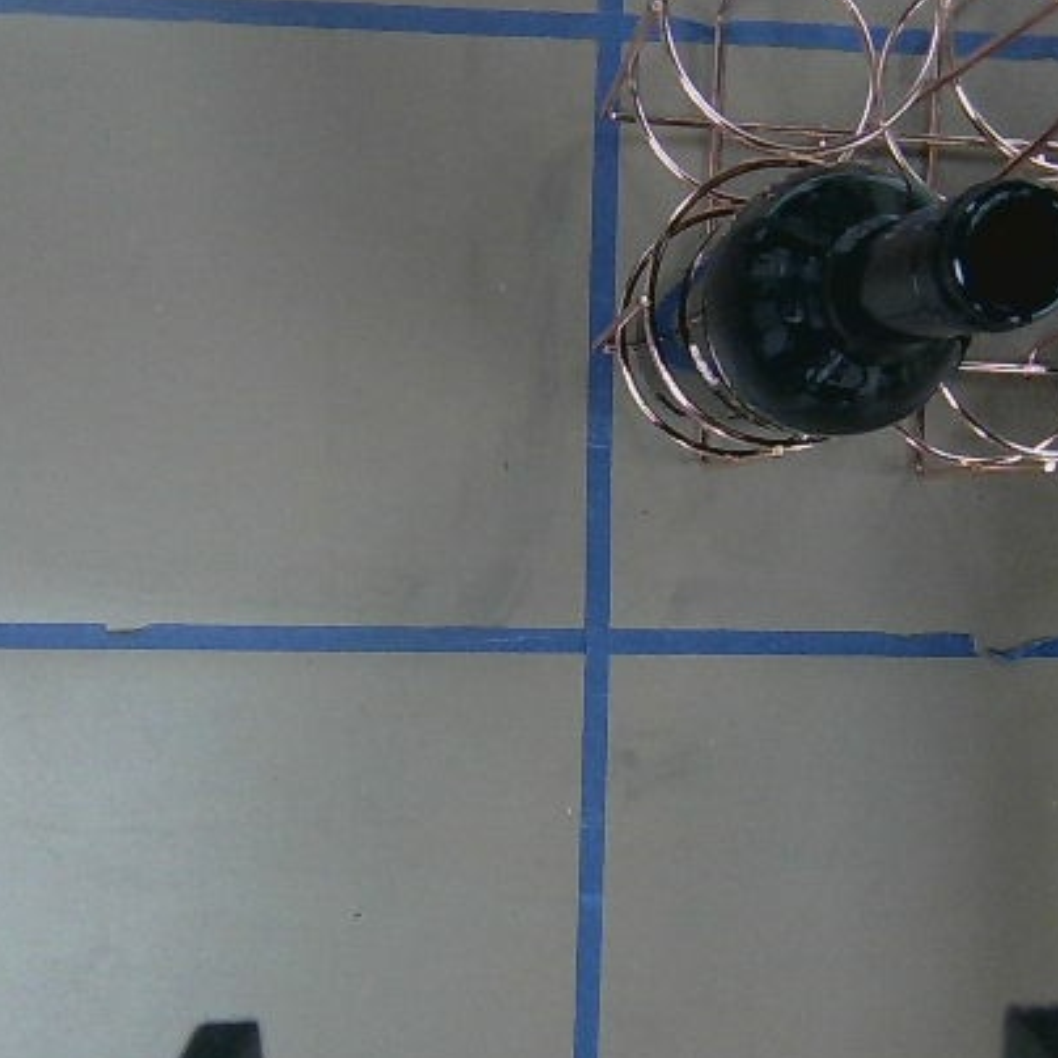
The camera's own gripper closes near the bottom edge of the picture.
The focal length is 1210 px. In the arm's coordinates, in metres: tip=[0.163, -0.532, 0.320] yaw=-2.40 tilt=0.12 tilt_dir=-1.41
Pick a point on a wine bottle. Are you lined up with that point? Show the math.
Wine bottle: at (839, 297)
Going straight down, the gripper lands at: (515, 745)
Gap right in the picture ≈ 0.069 m
Gap up in the picture ≈ 0.128 m
Picture right, in the arm's axes = (cos(yaw), sin(yaw)) = (cos(-2.40), sin(-2.40)) = (-0.737, -0.675)
Picture up, in the arm's axes = (-sin(yaw), cos(yaw)) = (0.675, -0.737)
Move = gap right × picture right + gap up × picture up = 0.069 × (-0.737, -0.675) + 0.128 × (0.675, -0.737) = (0.036, -0.141) m
New position = tip + move = (0.163, -0.532) + (0.036, -0.141) = (0.199, -0.673) m
Distance to move = √(0.036² + (-0.141)²) = 0.146 m
Lined up (within 0.02 m)? 0.146 ≥ 0.02, so no
